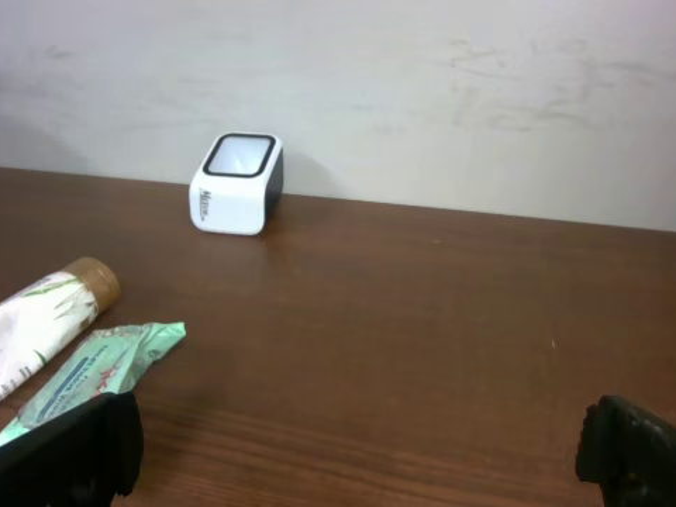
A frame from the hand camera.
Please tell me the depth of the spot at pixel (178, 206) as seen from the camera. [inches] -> 24 in
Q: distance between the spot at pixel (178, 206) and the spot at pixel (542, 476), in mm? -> 525 mm
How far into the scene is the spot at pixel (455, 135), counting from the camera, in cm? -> 57 cm
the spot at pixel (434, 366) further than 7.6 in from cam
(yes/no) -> Yes
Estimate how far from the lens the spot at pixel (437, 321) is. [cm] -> 40 cm
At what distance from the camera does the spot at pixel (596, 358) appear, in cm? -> 36 cm
